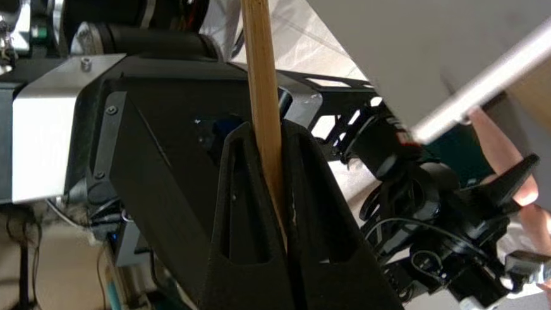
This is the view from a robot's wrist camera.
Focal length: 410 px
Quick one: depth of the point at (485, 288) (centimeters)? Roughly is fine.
Somewhere near 51 centimeters.
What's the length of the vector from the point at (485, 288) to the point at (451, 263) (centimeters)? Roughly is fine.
That's roughly 5 centimeters.
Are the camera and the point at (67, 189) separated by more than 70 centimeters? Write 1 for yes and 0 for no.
0
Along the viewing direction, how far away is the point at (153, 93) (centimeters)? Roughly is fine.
Approximately 38 centimeters.
